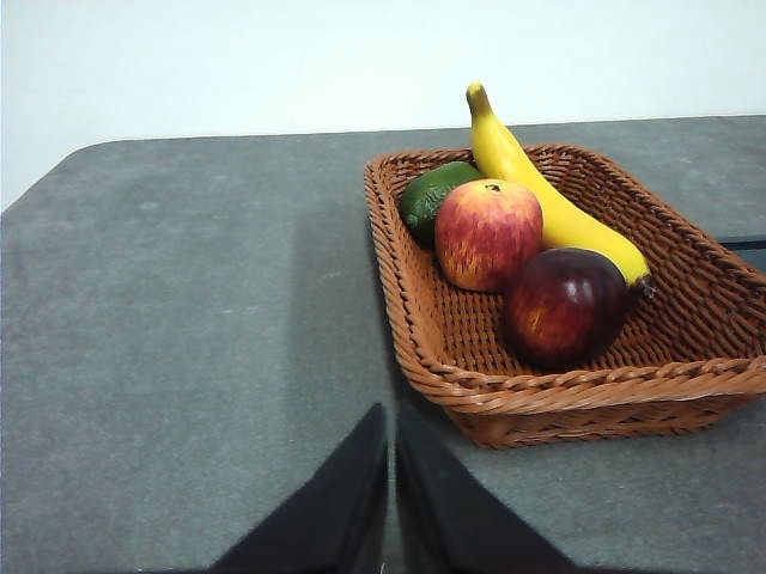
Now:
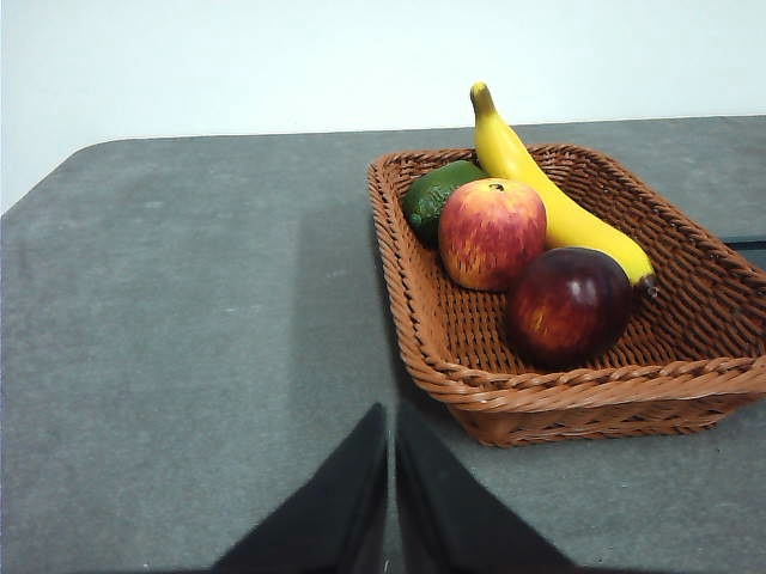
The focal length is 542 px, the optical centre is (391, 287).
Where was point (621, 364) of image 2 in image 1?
[618, 365]
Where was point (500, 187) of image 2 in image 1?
[496, 187]
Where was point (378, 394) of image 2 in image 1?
[375, 395]
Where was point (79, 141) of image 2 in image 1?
[76, 142]
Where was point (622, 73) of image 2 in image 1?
[619, 73]
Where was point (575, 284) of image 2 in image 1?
[571, 284]
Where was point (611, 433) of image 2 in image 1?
[607, 434]
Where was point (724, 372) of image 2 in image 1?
[720, 373]
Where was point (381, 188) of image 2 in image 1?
[377, 189]
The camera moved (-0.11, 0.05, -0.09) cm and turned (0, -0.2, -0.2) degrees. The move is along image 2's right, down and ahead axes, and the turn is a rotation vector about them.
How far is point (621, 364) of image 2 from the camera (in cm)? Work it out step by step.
Match in image 1: (618, 365)
Lens distortion: small
Without the rotation = (618, 365) rotated by (0, 0.2, 0.2) degrees = (620, 366)
Shift in y = 366 − 364 = 2 px, too small to triangulate
Estimated depth ≈ 30.7 cm
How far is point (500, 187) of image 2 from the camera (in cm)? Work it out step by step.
Match in image 1: (496, 187)
Lens distortion: small
Without the rotation = (496, 187) rotated by (0, 0.2, 0.2) degrees = (498, 187)
Shift in x = 498 − 500 = -2 px, too small to triangulate
Estimated depth ≈ 34.5 cm
